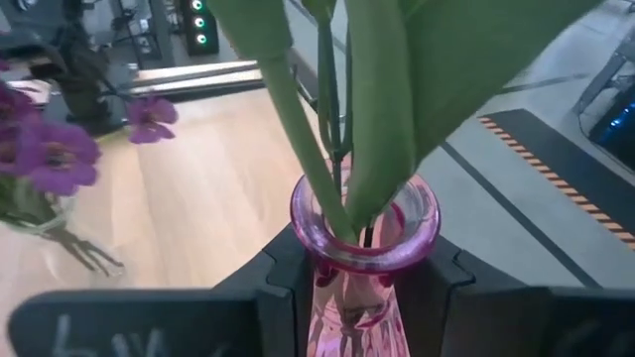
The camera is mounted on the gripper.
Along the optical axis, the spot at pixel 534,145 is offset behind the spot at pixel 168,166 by 57 in.
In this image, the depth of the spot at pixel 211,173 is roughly 12 in.
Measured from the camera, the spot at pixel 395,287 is 3 in away.
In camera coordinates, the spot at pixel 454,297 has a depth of 2 in.
